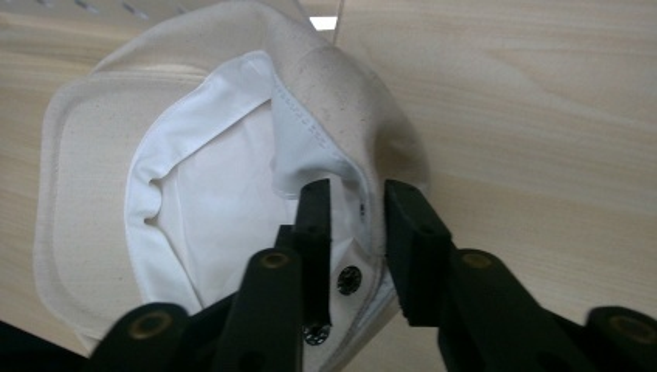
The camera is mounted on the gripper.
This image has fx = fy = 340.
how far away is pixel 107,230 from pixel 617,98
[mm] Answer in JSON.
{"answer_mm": 324}
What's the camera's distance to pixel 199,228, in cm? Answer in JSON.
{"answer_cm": 22.3}
